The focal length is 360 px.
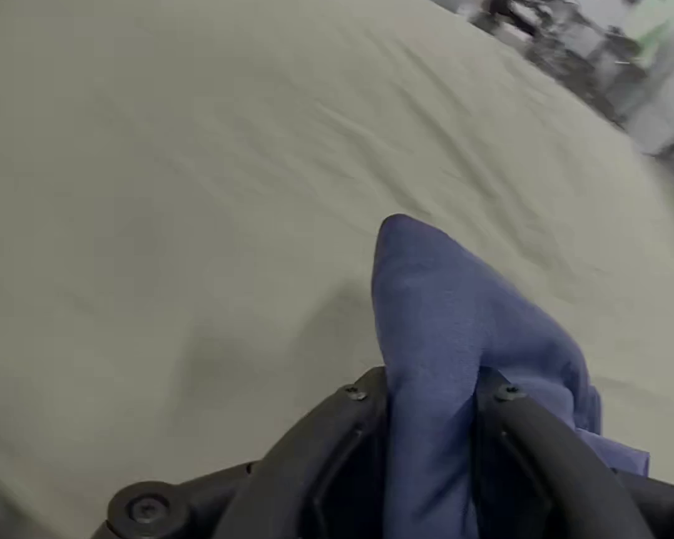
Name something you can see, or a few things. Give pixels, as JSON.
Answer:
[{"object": "blue cloth", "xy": [439, 359]}]

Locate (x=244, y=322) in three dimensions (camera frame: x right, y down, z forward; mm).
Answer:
(-59, 34, 221)

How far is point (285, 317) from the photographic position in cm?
23.0

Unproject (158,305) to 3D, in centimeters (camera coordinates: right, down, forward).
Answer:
(-11.3, 2.5, 21.0)

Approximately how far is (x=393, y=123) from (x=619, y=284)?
356 mm

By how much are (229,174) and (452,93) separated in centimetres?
38.1

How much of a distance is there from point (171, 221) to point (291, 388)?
139 millimetres

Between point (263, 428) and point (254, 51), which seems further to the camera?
point (254, 51)

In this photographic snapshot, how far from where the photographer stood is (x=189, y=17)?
0.375 m

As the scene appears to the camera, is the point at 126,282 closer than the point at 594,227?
Yes

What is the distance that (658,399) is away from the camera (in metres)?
0.265

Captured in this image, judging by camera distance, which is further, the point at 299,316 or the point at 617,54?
the point at 617,54

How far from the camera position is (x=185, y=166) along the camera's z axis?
266 mm

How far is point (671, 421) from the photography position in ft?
0.824

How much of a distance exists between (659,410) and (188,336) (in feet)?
1.462

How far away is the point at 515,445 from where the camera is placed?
0.070 meters

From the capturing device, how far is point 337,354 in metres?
0.226

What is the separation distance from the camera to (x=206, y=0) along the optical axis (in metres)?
0.412
